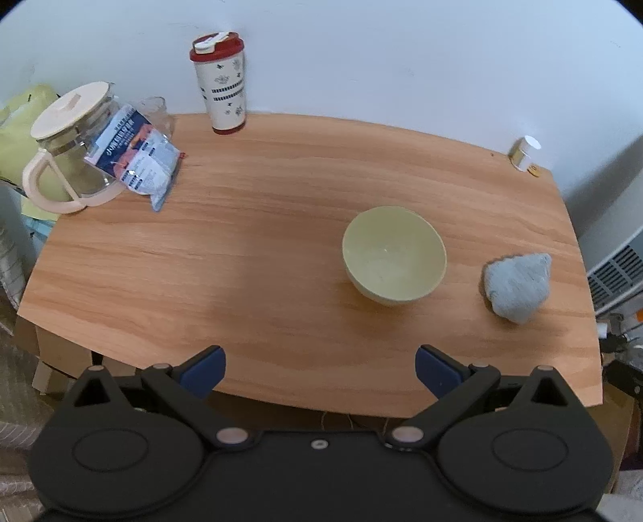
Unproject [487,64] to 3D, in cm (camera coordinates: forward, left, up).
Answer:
(36.2, -27.5, 34.6)

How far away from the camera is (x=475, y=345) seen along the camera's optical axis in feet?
1.150

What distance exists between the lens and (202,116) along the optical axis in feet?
1.757

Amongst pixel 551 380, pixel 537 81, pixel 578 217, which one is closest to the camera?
pixel 551 380

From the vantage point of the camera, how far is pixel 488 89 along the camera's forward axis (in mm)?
404

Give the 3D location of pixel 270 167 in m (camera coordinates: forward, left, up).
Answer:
(0.467, 0.082, 0.168)

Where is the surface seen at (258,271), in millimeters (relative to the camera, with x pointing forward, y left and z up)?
(387, 81, 1)

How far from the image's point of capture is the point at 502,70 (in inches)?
14.28

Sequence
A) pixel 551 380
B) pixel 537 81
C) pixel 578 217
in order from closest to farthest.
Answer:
pixel 551 380 → pixel 537 81 → pixel 578 217

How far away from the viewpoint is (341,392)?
1.069ft

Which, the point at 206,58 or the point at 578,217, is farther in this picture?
the point at 578,217

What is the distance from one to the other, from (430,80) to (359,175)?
22.0 cm

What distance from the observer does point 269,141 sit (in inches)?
19.52

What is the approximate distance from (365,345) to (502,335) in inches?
7.60

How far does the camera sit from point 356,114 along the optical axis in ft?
1.698

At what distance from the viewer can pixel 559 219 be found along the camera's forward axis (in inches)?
17.77

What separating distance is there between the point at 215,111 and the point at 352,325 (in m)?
0.423

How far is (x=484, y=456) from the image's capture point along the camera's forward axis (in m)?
0.047

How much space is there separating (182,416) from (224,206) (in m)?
0.406

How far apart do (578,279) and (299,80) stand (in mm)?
611

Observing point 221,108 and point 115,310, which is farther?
point 221,108

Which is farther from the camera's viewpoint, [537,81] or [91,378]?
[537,81]

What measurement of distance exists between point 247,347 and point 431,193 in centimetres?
35.8
